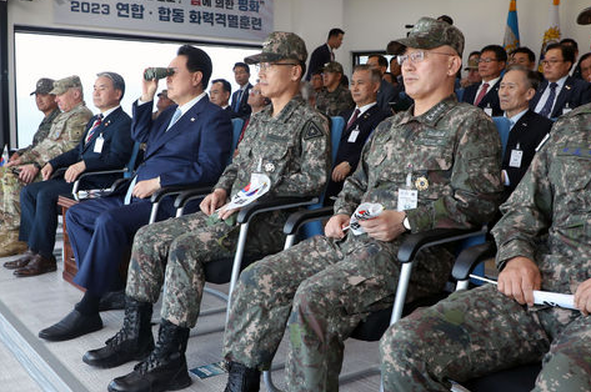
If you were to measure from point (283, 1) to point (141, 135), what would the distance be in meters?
5.95

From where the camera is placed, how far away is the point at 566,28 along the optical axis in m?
7.41

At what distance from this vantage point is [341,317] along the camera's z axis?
5.26 feet

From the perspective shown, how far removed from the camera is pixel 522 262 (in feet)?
4.72

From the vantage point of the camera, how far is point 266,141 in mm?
2388

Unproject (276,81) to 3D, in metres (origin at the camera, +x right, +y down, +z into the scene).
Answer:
(-0.08, -0.48, 2.40)

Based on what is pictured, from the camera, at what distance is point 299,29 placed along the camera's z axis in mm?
8599

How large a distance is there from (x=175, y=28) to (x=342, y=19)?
296 centimetres

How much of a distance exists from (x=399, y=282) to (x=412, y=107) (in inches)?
27.1

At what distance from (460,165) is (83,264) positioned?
1.66 meters

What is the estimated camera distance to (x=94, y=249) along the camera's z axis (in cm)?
252

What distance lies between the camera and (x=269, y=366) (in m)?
1.80

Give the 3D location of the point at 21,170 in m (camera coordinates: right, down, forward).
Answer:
(-1.77, -0.17, 3.64)

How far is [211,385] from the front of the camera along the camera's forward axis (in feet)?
7.05

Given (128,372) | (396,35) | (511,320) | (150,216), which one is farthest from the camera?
(396,35)

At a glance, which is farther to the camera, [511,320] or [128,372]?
[128,372]

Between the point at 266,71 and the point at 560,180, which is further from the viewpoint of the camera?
the point at 266,71

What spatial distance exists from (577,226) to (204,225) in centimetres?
140

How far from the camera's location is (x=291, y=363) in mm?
1568

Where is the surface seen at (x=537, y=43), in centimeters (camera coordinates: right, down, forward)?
(326, -207, 779)

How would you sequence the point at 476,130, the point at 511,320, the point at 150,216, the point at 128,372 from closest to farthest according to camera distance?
1. the point at 511,320
2. the point at 476,130
3. the point at 128,372
4. the point at 150,216

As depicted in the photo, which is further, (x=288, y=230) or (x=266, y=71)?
(x=266, y=71)

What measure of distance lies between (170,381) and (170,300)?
0.29 metres
